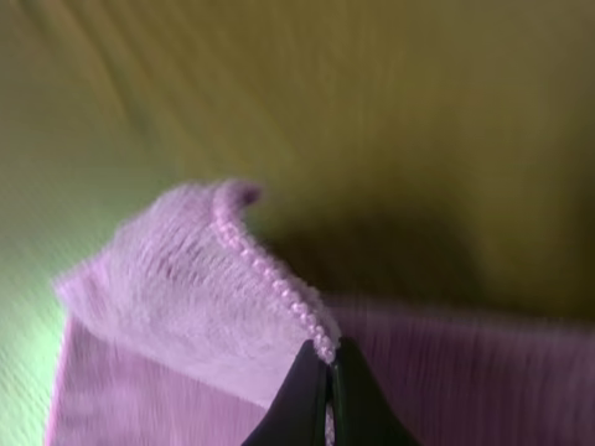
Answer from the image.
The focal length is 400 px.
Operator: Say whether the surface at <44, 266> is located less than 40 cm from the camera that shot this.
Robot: Yes
